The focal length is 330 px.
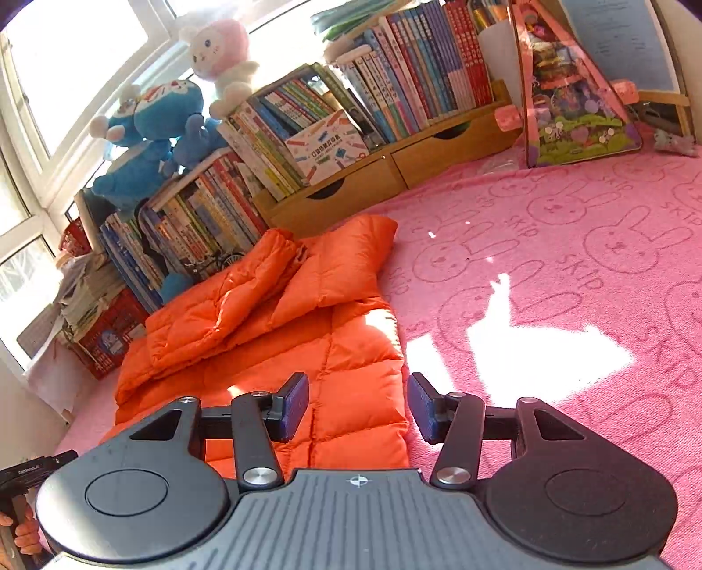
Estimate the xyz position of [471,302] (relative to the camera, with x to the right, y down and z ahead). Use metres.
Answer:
(0.085, 0.000, 0.237)

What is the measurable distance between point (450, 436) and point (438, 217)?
1.126 ft

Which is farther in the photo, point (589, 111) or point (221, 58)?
point (221, 58)

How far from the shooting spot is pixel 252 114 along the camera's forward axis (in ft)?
1.703

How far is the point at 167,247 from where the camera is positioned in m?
0.601

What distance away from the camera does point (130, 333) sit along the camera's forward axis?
64.2 centimetres

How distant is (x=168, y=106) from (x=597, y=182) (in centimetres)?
69.1

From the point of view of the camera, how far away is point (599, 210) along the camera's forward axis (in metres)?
0.244

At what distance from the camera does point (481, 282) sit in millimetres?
250

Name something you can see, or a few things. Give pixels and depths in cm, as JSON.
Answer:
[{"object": "pink toy tent", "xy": [575, 88], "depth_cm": 27.4}]

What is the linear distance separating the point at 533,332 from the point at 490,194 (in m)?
0.244

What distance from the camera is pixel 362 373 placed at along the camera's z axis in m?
0.205

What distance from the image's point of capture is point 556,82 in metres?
0.282

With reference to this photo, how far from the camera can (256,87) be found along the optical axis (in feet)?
1.619

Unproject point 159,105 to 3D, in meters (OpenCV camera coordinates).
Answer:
(-0.373, -0.368, 0.447)

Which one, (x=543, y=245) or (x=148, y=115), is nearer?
(x=543, y=245)

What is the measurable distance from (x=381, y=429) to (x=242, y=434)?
0.107 meters

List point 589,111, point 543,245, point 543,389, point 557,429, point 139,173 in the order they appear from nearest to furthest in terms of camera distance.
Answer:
point 557,429 < point 543,389 < point 543,245 < point 589,111 < point 139,173
